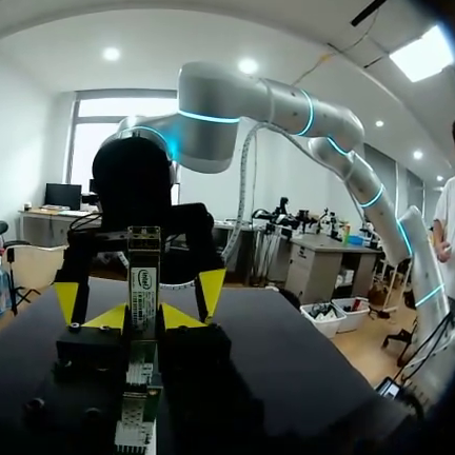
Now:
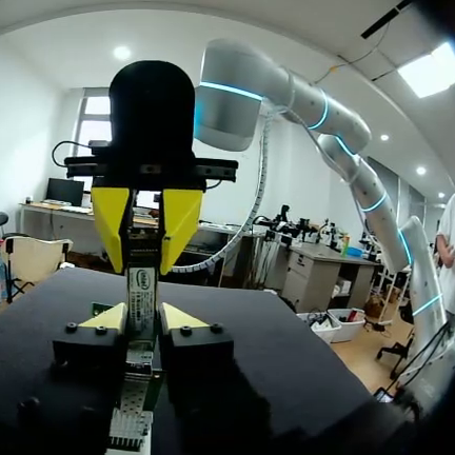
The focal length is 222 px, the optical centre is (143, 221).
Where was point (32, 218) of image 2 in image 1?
[31, 225]
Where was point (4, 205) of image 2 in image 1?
[3, 214]
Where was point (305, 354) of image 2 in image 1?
[308, 352]
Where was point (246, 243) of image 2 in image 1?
[247, 238]
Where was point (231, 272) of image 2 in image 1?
[233, 267]
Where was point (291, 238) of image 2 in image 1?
[291, 230]
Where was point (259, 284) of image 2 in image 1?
[262, 278]
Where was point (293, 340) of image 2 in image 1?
[293, 338]
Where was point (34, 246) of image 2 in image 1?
[35, 254]
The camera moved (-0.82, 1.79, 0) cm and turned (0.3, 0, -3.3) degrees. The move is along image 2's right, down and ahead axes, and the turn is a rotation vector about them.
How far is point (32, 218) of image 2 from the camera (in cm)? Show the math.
In image 1: (31, 225)
Lens distortion: too large to triangulate
Depth: about 281.9 cm
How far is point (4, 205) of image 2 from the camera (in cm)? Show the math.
In image 1: (3, 214)
Lens distortion: too large to triangulate
Depth: about 228.8 cm
